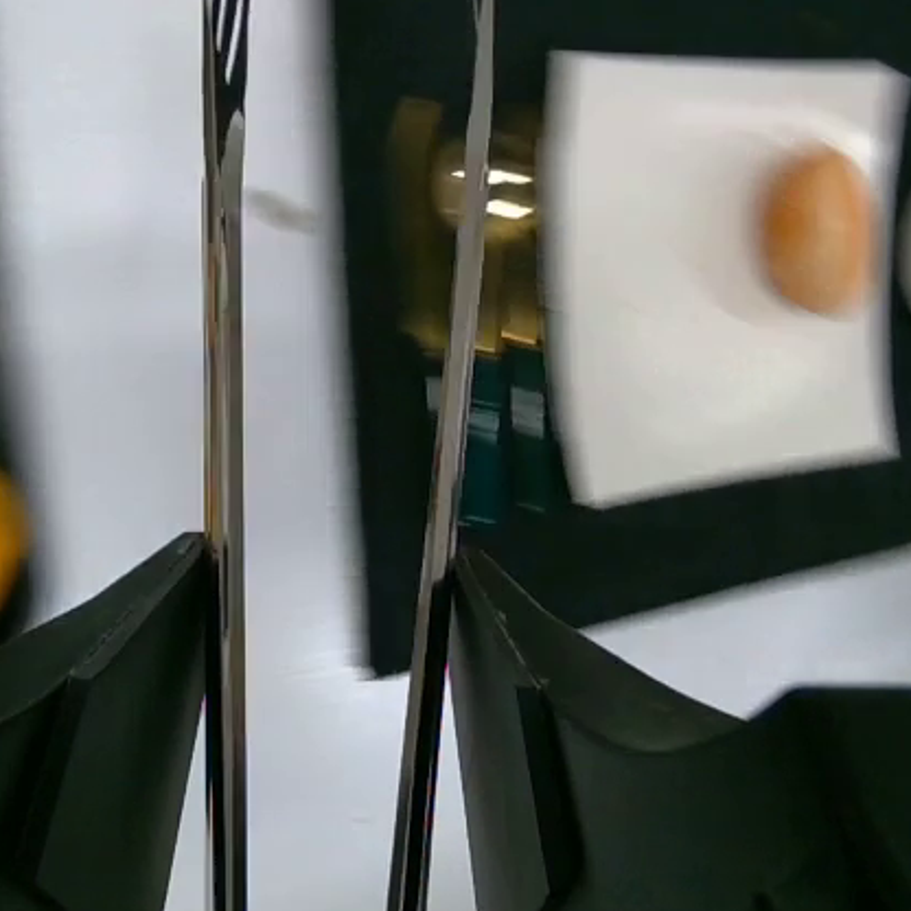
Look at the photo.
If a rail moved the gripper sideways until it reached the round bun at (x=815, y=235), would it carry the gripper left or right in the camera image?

right

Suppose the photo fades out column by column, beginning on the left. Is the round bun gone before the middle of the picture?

no

